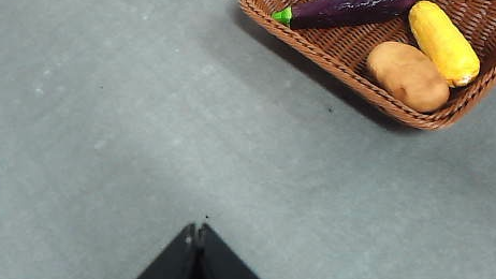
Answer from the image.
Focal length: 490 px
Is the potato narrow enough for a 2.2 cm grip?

no

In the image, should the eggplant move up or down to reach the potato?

down

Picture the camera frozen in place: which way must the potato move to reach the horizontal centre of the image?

left

